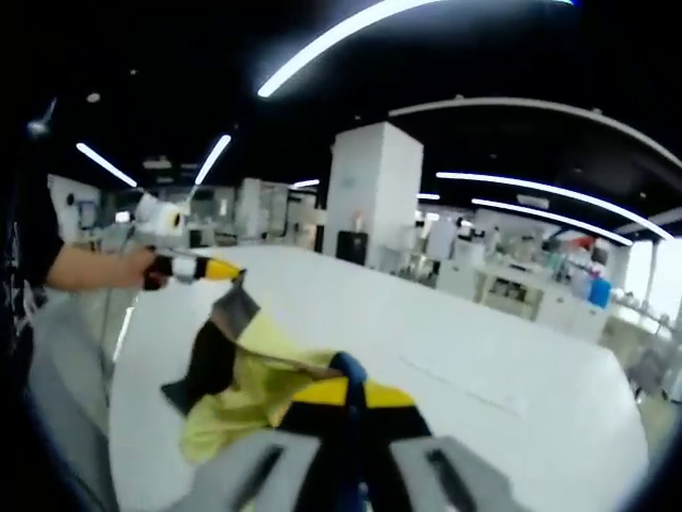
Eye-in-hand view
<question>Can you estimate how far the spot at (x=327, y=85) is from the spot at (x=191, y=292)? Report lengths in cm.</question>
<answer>~278.3 cm</answer>
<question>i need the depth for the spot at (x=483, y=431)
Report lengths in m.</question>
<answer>~0.246 m</answer>
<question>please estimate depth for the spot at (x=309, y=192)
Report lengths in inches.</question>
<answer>~240.7 in</answer>
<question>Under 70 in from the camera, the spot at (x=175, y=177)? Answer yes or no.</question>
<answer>No</answer>
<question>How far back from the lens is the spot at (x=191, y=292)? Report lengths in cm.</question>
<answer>~65.2 cm</answer>
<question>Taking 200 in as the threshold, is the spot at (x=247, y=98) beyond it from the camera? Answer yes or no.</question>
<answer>No</answer>
